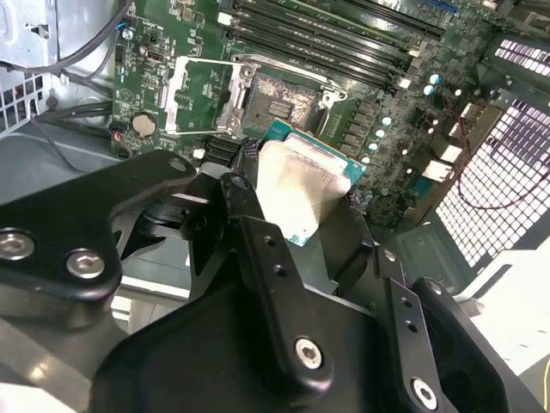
From where the picture was taken, the silver cpu cover at 203,94 is about 29.6 centimeters away.
A straight line from the spot at pixel 31,231 to the spot at pixel 345,273 would be 9.8 centimeters long.
Given the spot at pixel 16,119 and the spot at pixel 345,273, the farther one from the lens is the spot at pixel 16,119.
In this image, the depth of the spot at pixel 302,143 is roughly 13.7 centimeters.
The camera sees the spot at pixel 31,231 at a depth of 6.0 centimeters.
